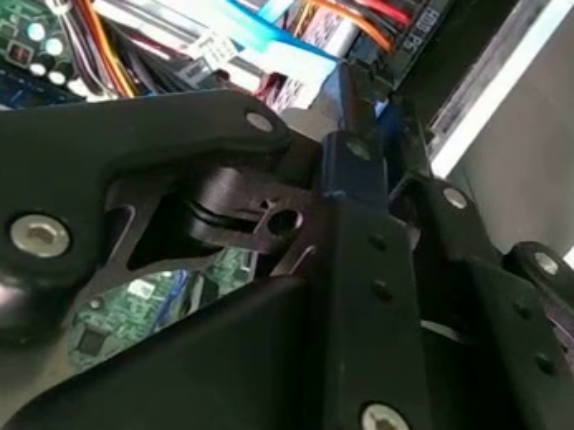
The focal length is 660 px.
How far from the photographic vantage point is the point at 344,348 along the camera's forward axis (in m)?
0.073

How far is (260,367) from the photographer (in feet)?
0.250

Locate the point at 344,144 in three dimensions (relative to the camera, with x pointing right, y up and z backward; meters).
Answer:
(0.011, 0.013, -0.120)

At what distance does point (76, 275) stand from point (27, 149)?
0.020 meters

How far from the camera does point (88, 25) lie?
0.239 m

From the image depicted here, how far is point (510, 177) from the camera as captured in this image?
0.259m

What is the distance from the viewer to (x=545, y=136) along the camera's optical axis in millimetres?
244

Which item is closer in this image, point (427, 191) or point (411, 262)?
point (411, 262)

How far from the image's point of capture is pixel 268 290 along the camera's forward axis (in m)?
0.088

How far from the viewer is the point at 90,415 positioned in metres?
0.063

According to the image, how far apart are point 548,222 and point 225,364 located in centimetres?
17.6

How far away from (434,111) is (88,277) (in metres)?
0.113

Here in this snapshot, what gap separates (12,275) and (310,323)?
35 mm

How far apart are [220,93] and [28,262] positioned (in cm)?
5.3

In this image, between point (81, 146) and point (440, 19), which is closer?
point (81, 146)

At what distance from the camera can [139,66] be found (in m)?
0.250

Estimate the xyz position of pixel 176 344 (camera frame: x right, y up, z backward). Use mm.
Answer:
(-12, -14, -74)

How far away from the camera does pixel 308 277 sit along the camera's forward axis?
0.302 ft

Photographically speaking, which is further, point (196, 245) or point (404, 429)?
point (196, 245)

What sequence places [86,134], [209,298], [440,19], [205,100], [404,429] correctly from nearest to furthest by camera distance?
[404,429] < [86,134] < [205,100] < [440,19] < [209,298]

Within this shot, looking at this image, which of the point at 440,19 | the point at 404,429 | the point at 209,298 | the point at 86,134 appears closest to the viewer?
the point at 404,429

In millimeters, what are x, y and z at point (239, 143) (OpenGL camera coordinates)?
(-8, 12, -105)
